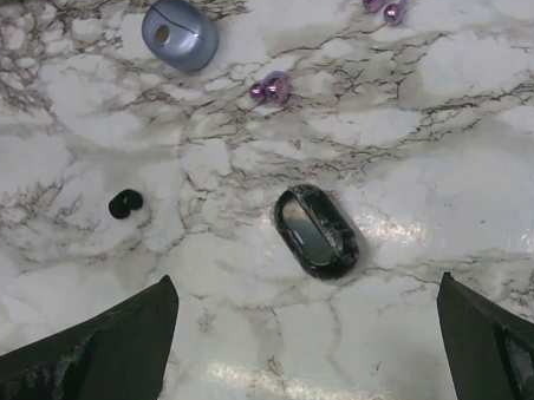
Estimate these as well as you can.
from the fingertips, is the charging case at pixel <318, 230> under 10 cm away
(Y/N)
Answer:
N.
